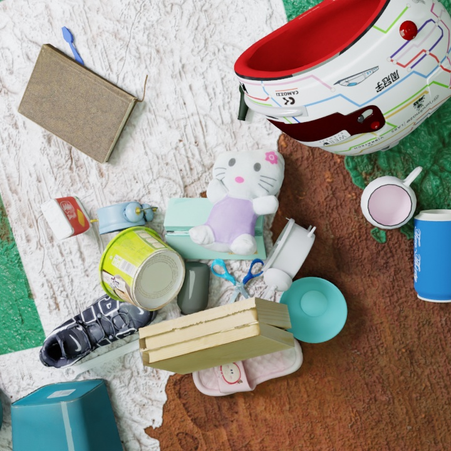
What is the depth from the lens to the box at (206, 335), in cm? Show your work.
Edge pixels: (141, 355), (290, 318)
True span parallel to the image plane ≈ 27.3 cm
Apparent span = √((290 − 141)² + (355 − 318)²) = 154 px
Focal length ≈ 570 px
Depth = focal length × true span ÷ apparent span = 570 × 27.3 ÷ 154 = 101.0 cm
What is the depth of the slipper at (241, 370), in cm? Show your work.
Edge pixels: (196, 388), (303, 355)
True span parallel to the image plane ≈ 21.1 cm
Apparent span = √((303 − 196)² + (388 − 355)²) = 112 px
Depth = focal length × true span ÷ apparent span = 570 × 21.1 ÷ 112 = 107.4 cm
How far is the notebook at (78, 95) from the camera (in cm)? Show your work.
Edge pixels: (30, 75), (121, 132)
True span parallel to the image plane ≈ 20.3 cm
Apparent span = √((121 − 30)² + (132 − 75)²) = 107 px
Depth = focal length × true span ÷ apparent span = 570 × 20.3 ÷ 107 = 108.1 cm
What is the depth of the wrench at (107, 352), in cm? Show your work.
Edge pixels: (65, 374), (138, 341)
True span parallel to the image plane ≈ 16.5 cm
Apparent span = √((138 − 65)² + (374 − 341)²) = 80 px
Depth = focal length × true span ÷ apparent span = 570 × 16.5 ÷ 80 = 117.6 cm
